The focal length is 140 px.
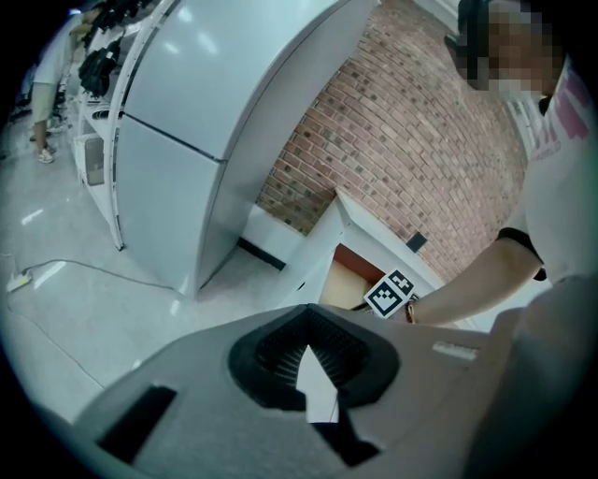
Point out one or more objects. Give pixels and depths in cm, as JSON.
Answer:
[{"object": "brick wall", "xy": [403, 141], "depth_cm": 65.9}, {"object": "drawer", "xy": [348, 282], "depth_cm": 53.3}, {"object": "tall grey cabinet", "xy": [187, 141], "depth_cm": 22.8}]

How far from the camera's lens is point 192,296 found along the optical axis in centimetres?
54.2

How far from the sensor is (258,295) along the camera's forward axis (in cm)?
83.1

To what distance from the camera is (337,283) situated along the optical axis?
508 millimetres

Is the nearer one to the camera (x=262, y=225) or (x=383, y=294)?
(x=383, y=294)

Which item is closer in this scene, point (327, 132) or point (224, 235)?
point (224, 235)

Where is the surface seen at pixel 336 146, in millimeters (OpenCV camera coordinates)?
(186, -541, 732)

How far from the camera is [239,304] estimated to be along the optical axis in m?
0.716

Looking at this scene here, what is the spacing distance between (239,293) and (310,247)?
51.7cm

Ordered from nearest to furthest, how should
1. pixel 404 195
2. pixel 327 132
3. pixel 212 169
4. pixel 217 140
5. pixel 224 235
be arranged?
pixel 217 140 < pixel 212 169 < pixel 224 235 < pixel 327 132 < pixel 404 195

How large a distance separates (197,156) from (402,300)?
52.4 centimetres

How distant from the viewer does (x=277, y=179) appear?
2.797ft

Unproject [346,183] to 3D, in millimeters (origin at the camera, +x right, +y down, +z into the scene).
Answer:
(256, -341, 828)

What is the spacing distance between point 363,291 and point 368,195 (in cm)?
60.7

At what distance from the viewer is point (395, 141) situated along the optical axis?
26.28 inches

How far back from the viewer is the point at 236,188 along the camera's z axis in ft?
1.519

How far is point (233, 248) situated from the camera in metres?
0.983

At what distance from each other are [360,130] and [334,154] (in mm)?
212
